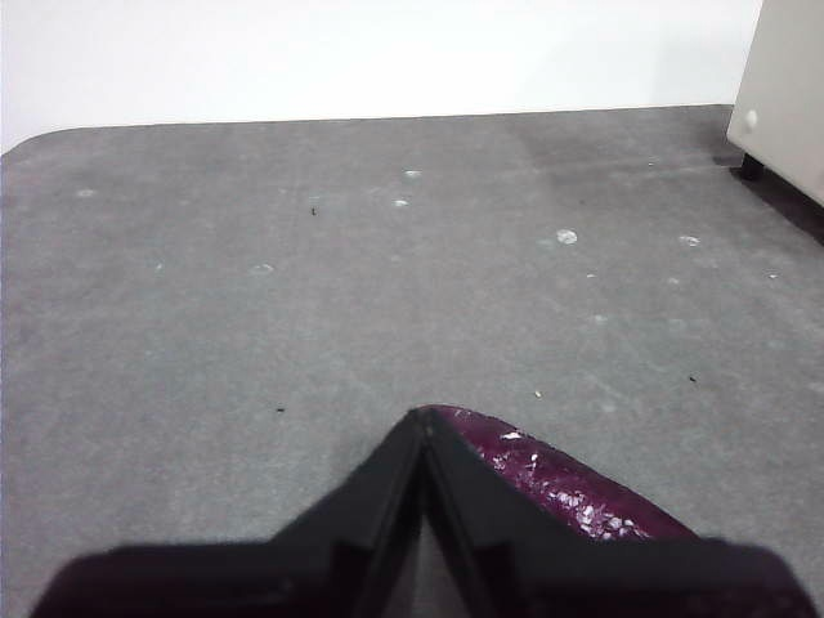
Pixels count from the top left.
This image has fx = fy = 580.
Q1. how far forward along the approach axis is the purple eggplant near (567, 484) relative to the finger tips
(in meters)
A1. 0.070 meters

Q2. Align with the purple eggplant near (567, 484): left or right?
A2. right

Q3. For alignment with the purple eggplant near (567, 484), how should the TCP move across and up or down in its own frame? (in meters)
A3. right: 0.051 meters and down: 0.061 meters

